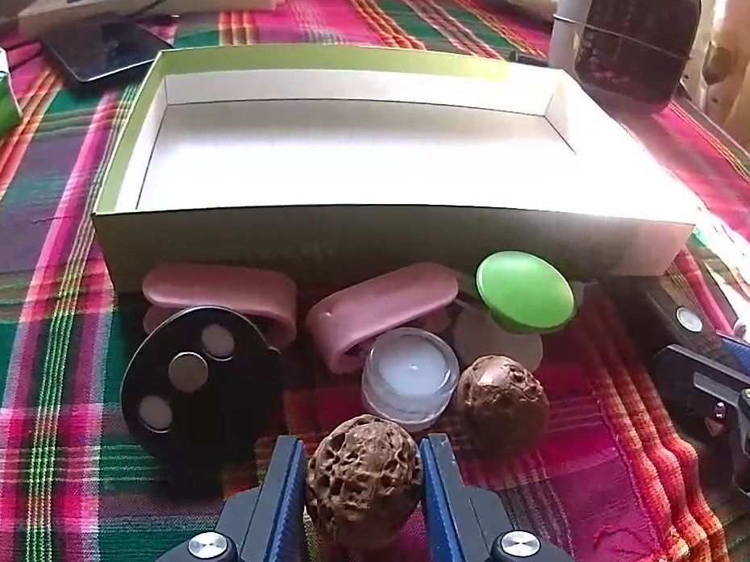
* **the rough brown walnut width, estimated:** 26 millimetres
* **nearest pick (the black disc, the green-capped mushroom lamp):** The black disc
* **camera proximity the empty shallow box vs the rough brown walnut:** The rough brown walnut
